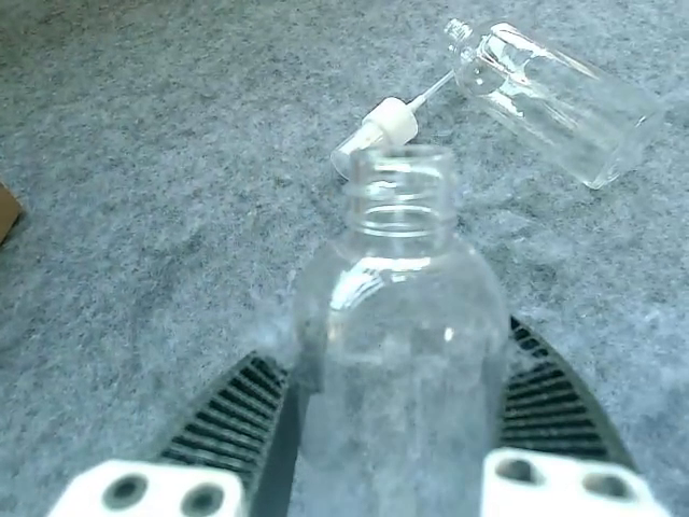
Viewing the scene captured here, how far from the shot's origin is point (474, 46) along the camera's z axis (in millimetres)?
257

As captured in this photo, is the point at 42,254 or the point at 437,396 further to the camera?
the point at 42,254

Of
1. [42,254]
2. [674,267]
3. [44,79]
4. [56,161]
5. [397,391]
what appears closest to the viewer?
[397,391]

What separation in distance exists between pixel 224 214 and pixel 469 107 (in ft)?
0.453

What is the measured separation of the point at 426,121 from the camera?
25.2 centimetres

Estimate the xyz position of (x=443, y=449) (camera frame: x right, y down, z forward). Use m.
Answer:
(0.020, 0.039, 0.098)

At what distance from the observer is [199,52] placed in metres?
0.296

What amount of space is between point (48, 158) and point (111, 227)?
0.065 m

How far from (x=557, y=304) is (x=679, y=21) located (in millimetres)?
213

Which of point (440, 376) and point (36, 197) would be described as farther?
point (36, 197)

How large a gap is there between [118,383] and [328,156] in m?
0.139

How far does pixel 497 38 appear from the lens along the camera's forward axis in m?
0.231

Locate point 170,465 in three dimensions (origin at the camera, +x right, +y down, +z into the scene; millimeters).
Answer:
(-29, 36, 83)

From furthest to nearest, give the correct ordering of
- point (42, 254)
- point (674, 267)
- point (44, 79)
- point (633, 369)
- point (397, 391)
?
point (44, 79)
point (42, 254)
point (674, 267)
point (633, 369)
point (397, 391)

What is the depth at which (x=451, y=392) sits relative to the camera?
98 millimetres

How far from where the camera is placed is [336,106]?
263 millimetres

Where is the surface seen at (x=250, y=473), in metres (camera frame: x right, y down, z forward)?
(-0.016, 0.038, 0.086)

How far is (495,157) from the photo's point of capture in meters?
0.236

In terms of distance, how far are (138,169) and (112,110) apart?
0.052m

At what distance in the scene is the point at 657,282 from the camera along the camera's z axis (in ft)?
0.644

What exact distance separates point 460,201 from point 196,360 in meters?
0.133

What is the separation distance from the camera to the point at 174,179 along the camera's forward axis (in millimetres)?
243

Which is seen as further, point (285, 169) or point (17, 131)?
point (17, 131)
